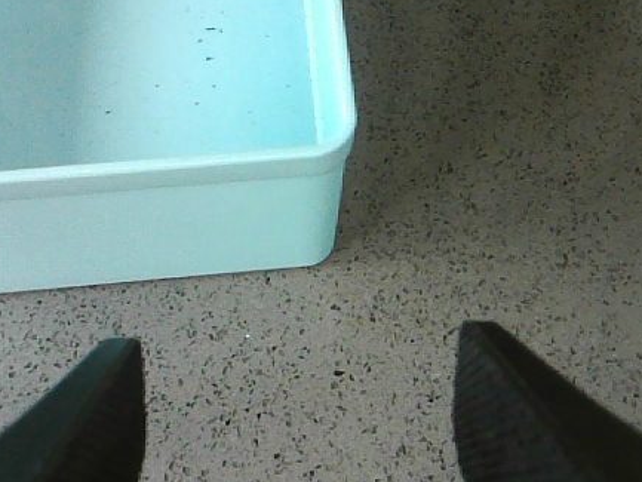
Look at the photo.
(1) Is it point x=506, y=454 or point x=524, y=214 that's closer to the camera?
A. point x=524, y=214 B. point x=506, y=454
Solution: B
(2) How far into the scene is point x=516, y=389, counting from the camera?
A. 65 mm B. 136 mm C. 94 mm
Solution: C
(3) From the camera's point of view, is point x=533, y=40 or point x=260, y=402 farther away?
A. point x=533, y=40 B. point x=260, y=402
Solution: A
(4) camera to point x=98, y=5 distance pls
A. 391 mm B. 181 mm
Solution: A
